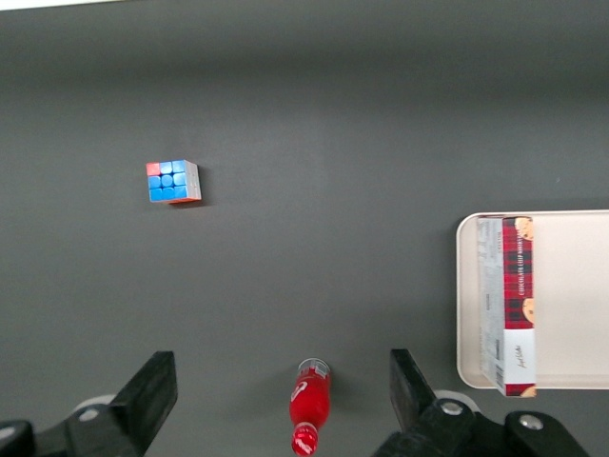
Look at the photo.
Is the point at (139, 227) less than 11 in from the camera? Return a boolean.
False

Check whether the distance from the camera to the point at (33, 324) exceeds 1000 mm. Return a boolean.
False

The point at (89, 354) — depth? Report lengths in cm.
60.0 cm

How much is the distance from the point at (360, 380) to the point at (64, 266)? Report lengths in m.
0.510 m

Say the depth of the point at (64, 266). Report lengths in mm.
596 mm

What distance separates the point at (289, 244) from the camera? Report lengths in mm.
572 mm

